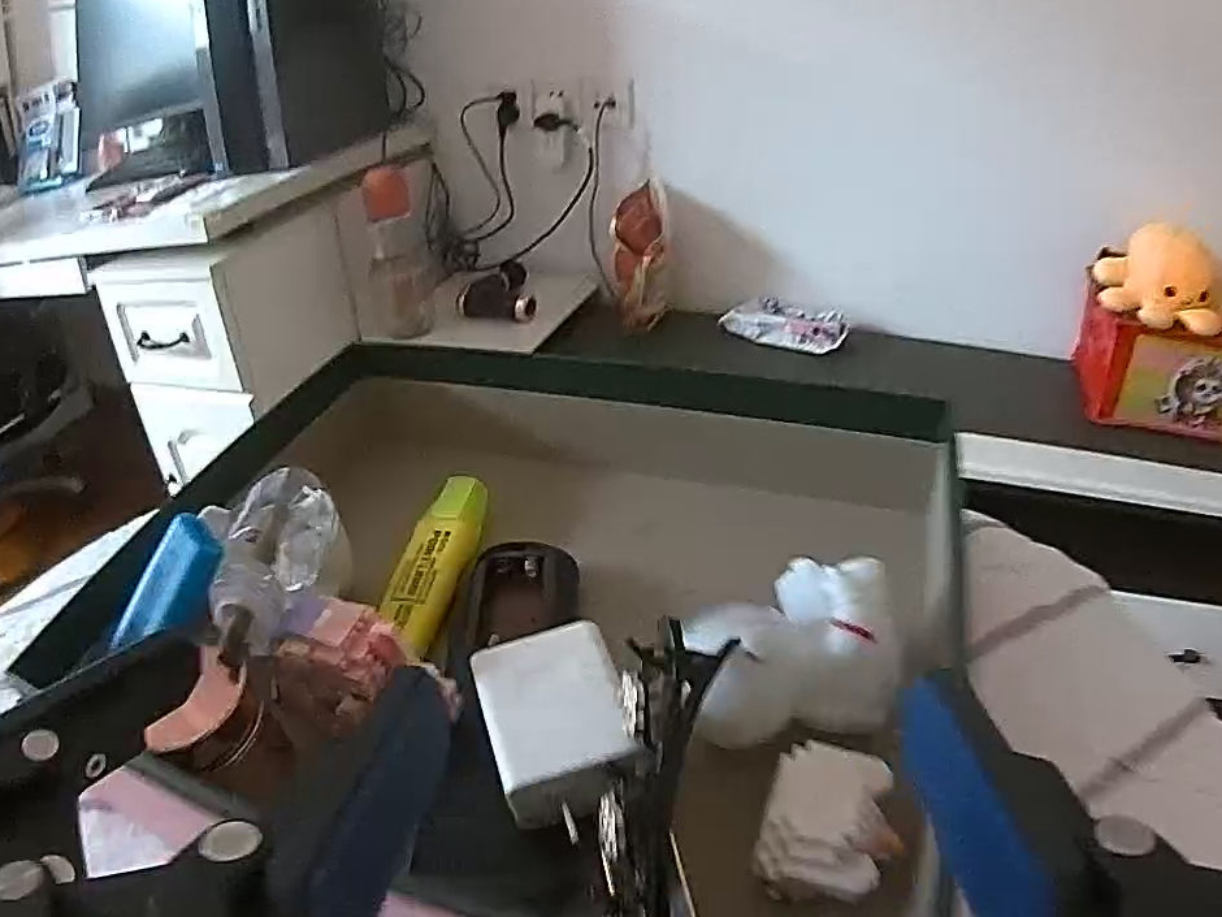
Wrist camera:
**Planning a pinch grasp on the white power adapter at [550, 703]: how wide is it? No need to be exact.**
about 4 cm

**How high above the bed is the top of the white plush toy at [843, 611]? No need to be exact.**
about 5 cm

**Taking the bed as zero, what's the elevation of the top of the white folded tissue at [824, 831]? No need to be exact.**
about 3 cm

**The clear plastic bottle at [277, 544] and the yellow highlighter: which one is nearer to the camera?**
the clear plastic bottle

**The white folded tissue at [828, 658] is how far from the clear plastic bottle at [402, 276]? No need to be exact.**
about 106 cm

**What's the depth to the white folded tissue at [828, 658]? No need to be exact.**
about 21 cm

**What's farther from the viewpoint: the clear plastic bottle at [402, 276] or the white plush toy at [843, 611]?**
the clear plastic bottle

